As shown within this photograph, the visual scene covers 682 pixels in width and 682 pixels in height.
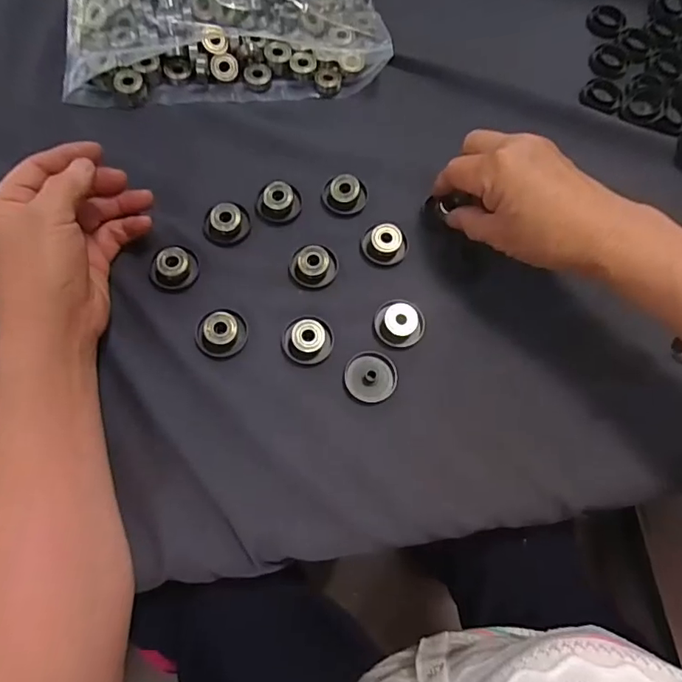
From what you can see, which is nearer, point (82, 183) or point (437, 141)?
point (82, 183)

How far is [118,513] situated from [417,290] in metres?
0.232

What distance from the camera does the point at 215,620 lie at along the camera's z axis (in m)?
0.350

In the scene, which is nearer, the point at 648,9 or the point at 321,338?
the point at 321,338

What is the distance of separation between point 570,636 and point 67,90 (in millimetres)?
492

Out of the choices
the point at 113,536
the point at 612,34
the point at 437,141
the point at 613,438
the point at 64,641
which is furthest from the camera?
the point at 612,34

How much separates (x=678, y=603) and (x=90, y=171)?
30.48 inches

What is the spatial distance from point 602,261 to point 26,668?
348 millimetres

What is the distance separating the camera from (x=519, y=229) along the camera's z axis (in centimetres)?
30.6

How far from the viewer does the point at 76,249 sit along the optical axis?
295 millimetres

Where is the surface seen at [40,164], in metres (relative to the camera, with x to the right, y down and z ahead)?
(-0.182, -0.107, 0.316)

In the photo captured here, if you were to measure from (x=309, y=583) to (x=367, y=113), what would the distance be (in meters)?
0.368

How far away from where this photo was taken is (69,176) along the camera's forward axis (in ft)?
0.992

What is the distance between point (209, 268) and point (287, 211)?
7.1 cm

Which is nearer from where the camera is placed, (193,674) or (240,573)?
(240,573)

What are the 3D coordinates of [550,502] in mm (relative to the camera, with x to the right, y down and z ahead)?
(132, 101, 327)

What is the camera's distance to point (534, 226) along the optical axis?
0.299m

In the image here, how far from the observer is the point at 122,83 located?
399mm

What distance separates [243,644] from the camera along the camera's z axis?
35.5cm

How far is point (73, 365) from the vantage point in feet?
0.956

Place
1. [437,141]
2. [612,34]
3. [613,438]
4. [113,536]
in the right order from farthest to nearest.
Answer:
[612,34], [437,141], [613,438], [113,536]

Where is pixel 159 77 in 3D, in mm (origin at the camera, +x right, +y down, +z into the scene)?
(-144, -210, 414)

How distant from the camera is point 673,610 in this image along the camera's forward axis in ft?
2.117
